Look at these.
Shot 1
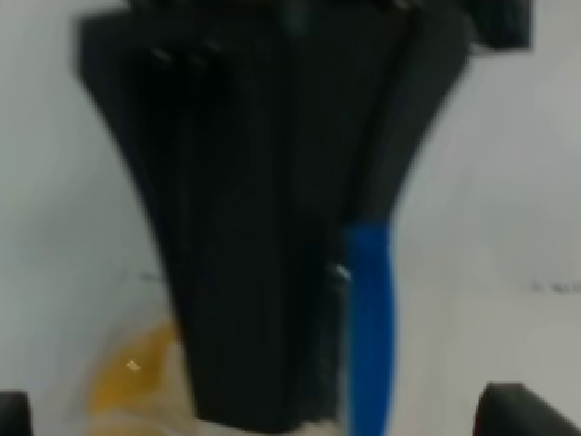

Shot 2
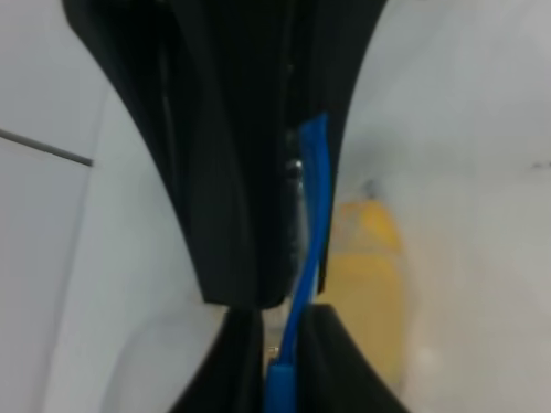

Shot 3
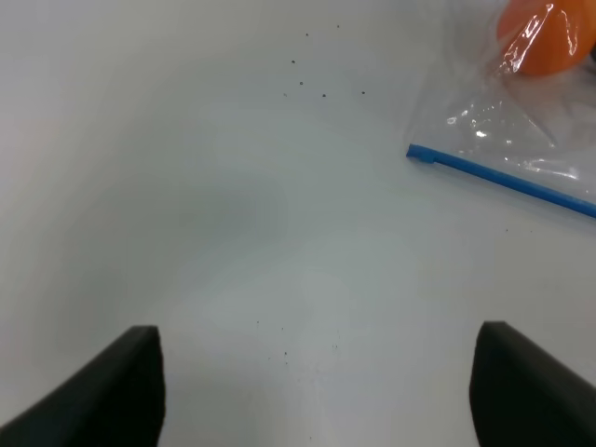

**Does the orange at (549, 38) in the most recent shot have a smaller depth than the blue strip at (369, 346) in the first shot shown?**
no

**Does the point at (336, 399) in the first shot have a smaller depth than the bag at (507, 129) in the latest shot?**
yes

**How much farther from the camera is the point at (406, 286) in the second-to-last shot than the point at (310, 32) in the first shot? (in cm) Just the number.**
20.9

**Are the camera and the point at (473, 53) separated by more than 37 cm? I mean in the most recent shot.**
yes

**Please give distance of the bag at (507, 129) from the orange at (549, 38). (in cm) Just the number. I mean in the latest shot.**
8.7

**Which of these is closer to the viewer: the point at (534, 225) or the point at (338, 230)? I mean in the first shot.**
point at (338, 230)

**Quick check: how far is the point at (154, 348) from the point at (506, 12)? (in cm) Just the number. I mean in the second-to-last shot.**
31.5

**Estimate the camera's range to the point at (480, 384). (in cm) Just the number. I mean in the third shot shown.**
11.9

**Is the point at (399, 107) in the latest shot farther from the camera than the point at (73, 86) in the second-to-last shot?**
no

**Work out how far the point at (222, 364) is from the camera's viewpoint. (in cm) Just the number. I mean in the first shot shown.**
17.1

